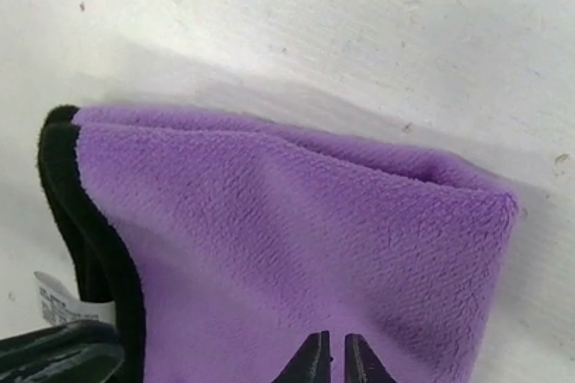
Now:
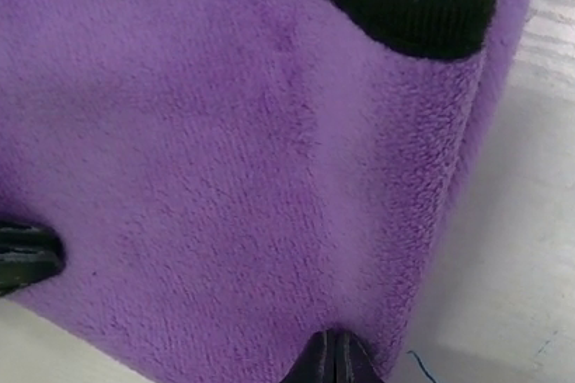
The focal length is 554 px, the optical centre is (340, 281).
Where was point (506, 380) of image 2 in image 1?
out of view
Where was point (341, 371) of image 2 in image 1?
on the gripper
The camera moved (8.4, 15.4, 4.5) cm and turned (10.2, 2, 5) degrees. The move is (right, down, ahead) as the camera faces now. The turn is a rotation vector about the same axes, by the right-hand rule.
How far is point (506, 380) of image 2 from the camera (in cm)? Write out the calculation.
Match in image 1: out of view, so can't triangulate
Depth by eye ≈ 15.0 cm
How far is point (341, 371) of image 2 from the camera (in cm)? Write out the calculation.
Match in image 1: it moves with the camera, so can't triangulate
Depth by eye ≈ 11.3 cm
